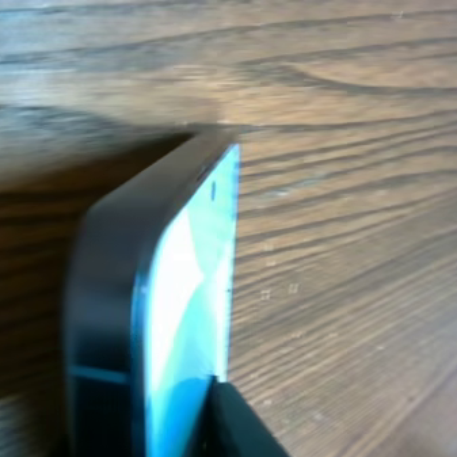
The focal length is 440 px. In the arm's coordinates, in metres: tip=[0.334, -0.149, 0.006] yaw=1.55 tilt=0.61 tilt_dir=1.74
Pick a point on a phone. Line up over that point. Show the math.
Phone: pixel (138, 431)
Spot straight below the gripper: (126, 357)
Error right in the image ≈ -0.025 m, after correcting for the viewing angle (in raw pixels, the point is right of the landing spot)
Error up in the image ≈ 0.027 m, after correcting for the viewing angle (in raw pixels, the point is below the landing spot)
Image right, in the arm's axes = (cos(yaw), sin(yaw)) = (cos(1.55), sin(1.55)) = (0.021, 1.000)
Image up, in the arm's axes = (-sin(yaw), cos(yaw)) = (-1.000, 0.021)
Move = error right × image right + error up × image up = -0.025 × (0.021, 1.000) + 0.027 × (-1.000, 0.021) = (-0.028, -0.024) m
Target = tip + move = (0.334, -0.149) + (-0.028, -0.024) = (0.306, -0.173) m
Distance to move = √((-0.028)² + (-0.024)²) = 0.037 m
Lined up before moving (within 0.02 m)? 0.037 ≥ 0.02, so no
